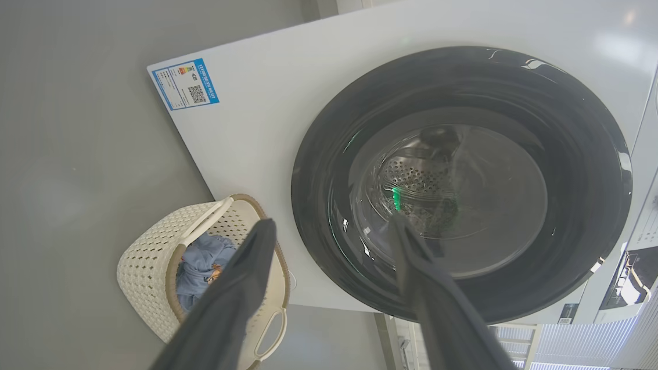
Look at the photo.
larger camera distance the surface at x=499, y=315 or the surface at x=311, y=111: The surface at x=499, y=315.
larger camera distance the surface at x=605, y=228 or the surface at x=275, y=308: The surface at x=275, y=308.
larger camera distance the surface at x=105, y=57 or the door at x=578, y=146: The surface at x=105, y=57.
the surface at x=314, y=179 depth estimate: 0.438m.
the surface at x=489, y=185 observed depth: 0.444m.
